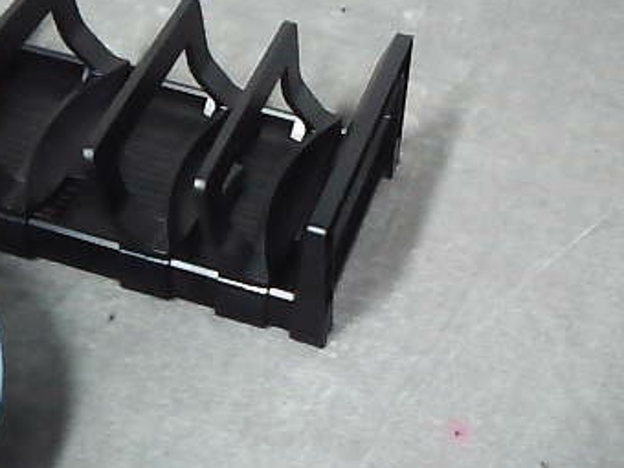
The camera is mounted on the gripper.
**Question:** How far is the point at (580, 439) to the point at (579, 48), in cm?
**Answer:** Best guess: 24.6 centimeters.

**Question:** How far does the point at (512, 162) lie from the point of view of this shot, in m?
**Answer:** Its depth is about 0.427 meters.

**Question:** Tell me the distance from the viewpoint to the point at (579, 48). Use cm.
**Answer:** That's 48.2 centimeters.

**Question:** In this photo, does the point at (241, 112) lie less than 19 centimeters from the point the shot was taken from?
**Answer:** no

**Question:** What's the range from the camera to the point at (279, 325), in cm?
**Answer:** Close to 36.3 centimeters.

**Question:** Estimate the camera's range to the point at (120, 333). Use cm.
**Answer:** It's roughly 36.3 centimeters from the lens.

